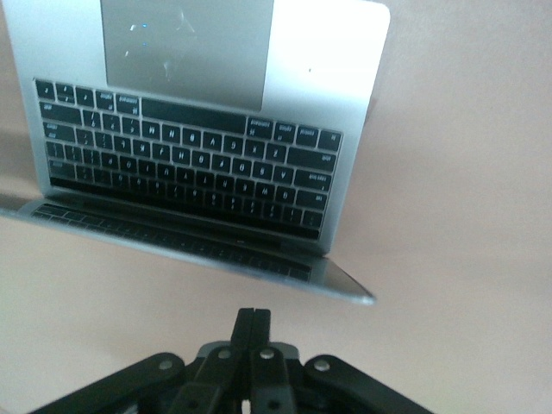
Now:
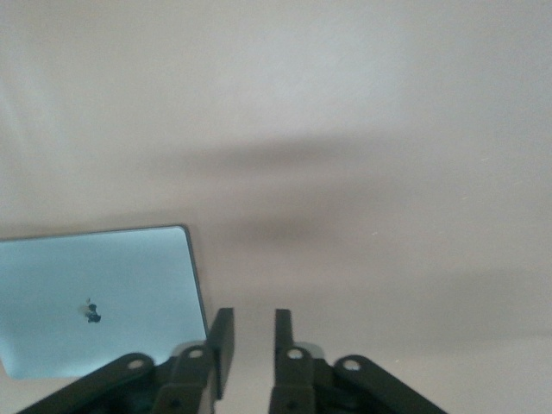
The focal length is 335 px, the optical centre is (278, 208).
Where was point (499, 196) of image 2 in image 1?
out of view
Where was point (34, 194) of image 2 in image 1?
out of view
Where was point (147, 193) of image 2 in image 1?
out of view
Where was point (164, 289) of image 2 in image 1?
[308, 111]
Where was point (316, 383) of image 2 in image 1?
on the gripper
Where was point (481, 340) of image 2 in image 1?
out of view
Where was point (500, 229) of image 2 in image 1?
out of view
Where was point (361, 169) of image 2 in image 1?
out of view
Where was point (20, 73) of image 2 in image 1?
out of view
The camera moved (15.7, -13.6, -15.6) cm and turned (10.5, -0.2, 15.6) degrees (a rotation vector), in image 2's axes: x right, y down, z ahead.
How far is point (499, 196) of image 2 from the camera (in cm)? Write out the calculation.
In image 1: out of view, so can't triangulate
Estimated depth ≈ 38.7 cm
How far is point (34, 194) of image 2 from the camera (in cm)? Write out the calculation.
In image 1: out of view, so can't triangulate
Estimated depth ≈ 41.4 cm
